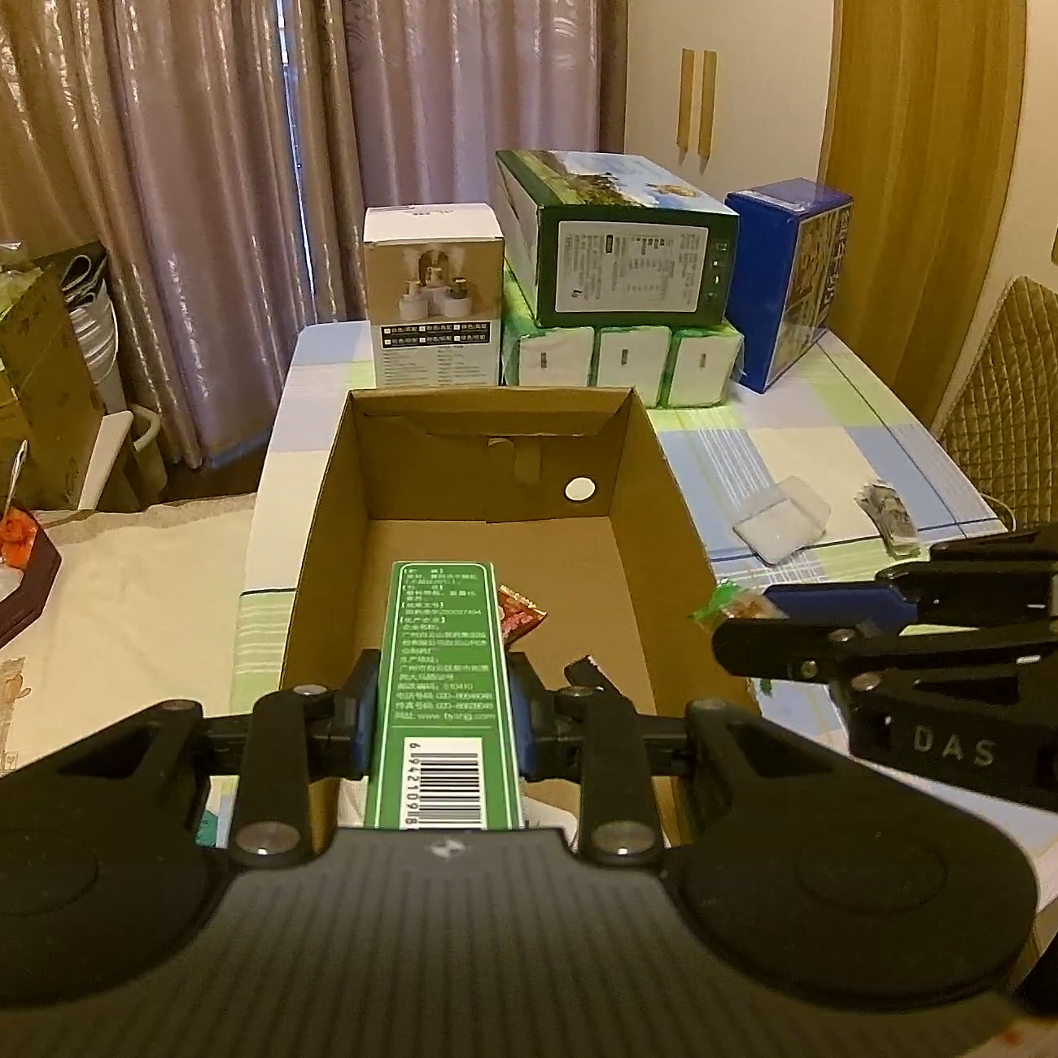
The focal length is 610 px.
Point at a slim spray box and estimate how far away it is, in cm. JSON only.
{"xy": [445, 692], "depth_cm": 11.9}
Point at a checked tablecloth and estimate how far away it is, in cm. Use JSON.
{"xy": [830, 456], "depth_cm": 57.4}
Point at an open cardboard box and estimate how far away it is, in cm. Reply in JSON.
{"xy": [659, 522], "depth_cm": 38.3}
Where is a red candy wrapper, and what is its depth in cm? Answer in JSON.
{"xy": [521, 619], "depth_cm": 42.8}
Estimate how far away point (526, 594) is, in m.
0.460
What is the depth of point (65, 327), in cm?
110.1
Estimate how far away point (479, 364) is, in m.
0.626
